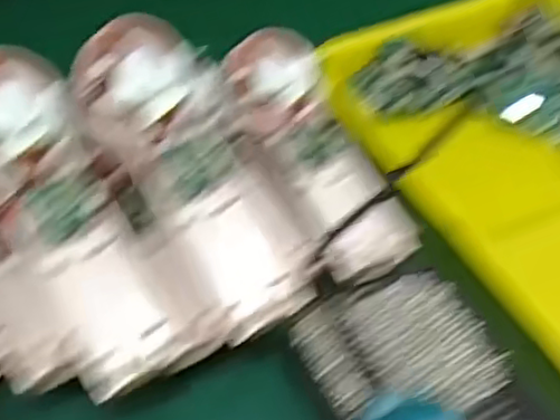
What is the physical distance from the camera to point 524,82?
51.3 centimetres

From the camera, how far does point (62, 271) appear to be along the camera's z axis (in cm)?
35.1

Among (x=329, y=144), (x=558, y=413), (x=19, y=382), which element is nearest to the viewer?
(x=19, y=382)

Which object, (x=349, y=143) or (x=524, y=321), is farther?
(x=349, y=143)

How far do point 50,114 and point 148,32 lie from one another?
0.226ft

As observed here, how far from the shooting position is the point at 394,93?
50.9cm

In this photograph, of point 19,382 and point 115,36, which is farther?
point 115,36

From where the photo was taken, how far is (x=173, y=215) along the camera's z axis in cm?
37.8

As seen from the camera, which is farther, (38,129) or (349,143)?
(349,143)

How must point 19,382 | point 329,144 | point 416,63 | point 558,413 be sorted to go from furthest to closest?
point 416,63
point 329,144
point 558,413
point 19,382

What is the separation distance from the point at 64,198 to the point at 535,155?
11.83 inches

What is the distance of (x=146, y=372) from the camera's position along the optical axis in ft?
1.099

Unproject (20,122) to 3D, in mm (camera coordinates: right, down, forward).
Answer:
(-128, -43, 360)

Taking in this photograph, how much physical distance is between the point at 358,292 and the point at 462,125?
15.5 centimetres

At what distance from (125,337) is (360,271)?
13.2cm

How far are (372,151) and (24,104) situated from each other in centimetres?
20.1

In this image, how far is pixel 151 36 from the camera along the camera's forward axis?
15.42 inches

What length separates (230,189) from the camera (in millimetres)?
396

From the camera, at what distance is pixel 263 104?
458 mm

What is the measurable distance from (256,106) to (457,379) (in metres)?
0.205

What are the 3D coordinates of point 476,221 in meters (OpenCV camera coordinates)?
(0.110, 0.007, 0.416)

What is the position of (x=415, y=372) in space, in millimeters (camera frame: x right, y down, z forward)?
(66, 80, 364)

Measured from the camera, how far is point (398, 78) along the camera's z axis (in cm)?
51.5
